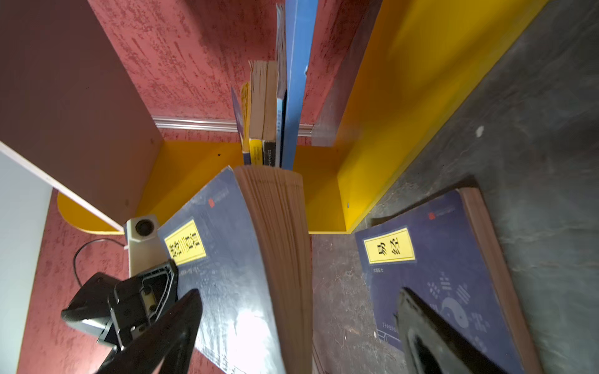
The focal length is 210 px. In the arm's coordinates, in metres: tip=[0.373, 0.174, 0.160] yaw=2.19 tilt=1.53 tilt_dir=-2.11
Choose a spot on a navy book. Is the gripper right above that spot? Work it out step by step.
Navy book: pixel (421, 251)
Where the gripper would land: (569, 305)
Error right in the image ≈ -0.085 m
Error up in the image ≈ 0.060 m
Image right, in the arm's axes = (cos(yaw), sin(yaw)) = (cos(2.19), sin(2.19)) = (-0.580, 0.814)
Image up, in the arm's axes = (-sin(yaw), cos(yaw)) = (-0.814, -0.580)
Move = error right · image right + error up · image up = -0.085 · (-0.580, 0.814) + 0.060 · (-0.814, -0.580) = (0.000, -0.104) m
Goal = tip + move = (0.373, 0.174) + (0.000, -0.104) = (0.373, 0.070) m
Distance to move = √(0.000² + (-0.104)²) = 0.104 m
Lined up (within 0.02 m)? 0.104 ≥ 0.02, so no
